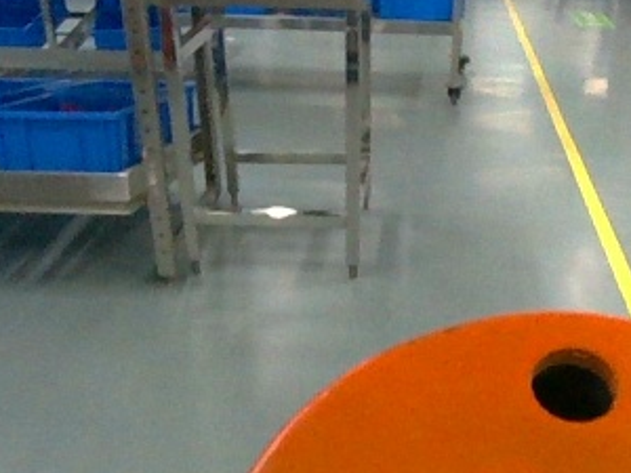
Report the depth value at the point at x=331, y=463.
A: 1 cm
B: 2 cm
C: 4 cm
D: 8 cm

D

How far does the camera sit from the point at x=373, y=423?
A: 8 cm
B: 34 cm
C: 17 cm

A

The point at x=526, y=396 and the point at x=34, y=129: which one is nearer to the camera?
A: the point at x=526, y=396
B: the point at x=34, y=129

A

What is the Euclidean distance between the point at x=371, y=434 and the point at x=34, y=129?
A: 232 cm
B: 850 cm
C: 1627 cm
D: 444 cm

A

